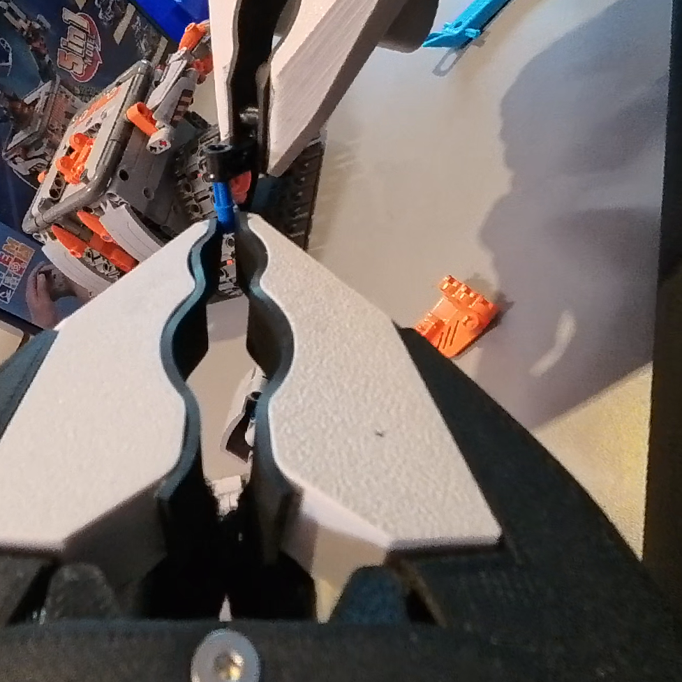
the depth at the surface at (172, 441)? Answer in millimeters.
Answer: 74 millimeters
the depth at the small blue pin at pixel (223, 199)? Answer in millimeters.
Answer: 136 millimeters
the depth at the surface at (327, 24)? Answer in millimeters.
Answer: 124 millimeters
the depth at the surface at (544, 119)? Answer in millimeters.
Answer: 263 millimeters
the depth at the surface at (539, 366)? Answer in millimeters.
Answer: 222 millimeters
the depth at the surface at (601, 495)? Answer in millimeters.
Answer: 196 millimeters
